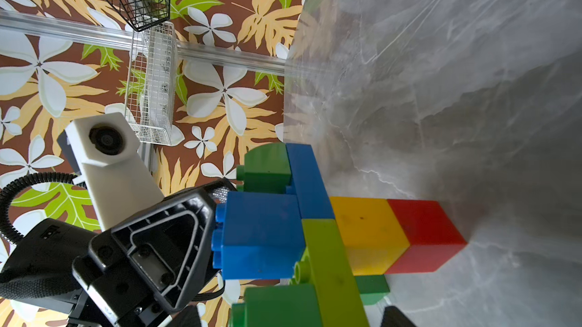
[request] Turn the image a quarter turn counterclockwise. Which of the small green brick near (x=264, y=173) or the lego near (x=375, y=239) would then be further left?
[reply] the small green brick
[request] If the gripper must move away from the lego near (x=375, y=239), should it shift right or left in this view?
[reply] left
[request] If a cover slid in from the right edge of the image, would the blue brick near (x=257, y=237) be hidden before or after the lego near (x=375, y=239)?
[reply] after
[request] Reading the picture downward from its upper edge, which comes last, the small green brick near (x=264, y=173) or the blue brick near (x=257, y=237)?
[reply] the blue brick
